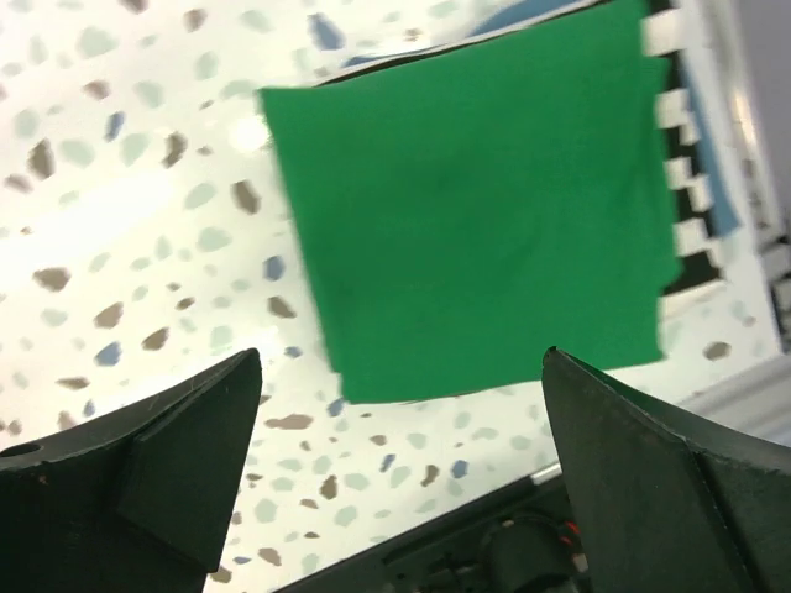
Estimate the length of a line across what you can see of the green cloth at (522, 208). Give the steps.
Actual size ≈ 19.3 cm
Endpoints: (305, 263), (662, 173)
Apparent size = sqrt((662 - 305)^2 + (263 - 173)^2) = 368 px
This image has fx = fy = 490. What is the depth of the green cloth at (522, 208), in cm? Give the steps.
Depth = focal length * actual size / apparent size = 490 * 19.3 / 368 = 25.7 cm
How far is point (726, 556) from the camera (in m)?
0.066
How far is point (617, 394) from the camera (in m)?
0.103
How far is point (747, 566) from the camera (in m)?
0.064
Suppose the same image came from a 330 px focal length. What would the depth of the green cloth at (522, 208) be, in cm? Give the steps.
Depth = focal length * actual size / apparent size = 330 * 19.3 / 368 = 17.3 cm
